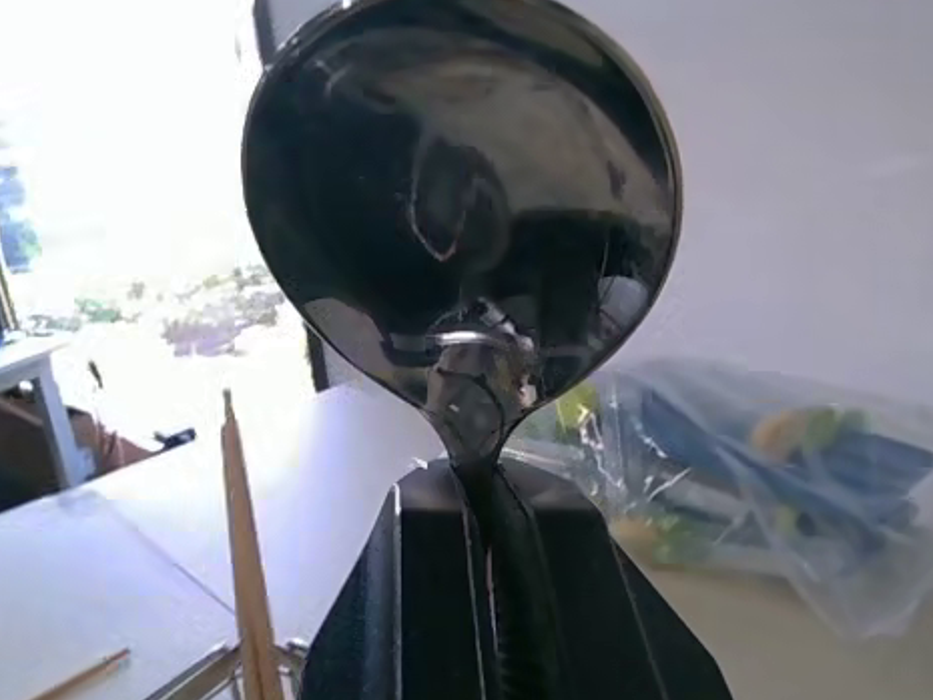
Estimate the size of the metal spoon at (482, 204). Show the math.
Real size ≈ 5.7 cm
Opposite edges: (304, 26), (620, 342)
Size in the image = √((620 - 304)² + (342 - 26)²) = 447 px
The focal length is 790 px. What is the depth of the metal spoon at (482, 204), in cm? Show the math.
Depth = focal length × real size / size in the image = 790 × 5.7 / 447 = 10.1 cm
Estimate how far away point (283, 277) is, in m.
0.107
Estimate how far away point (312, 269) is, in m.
0.107
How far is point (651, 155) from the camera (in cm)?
9.5
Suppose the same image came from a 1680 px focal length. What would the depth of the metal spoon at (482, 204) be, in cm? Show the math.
Depth = focal length × real size / size in the image = 1680 × 5.7 / 447 = 21.4 cm
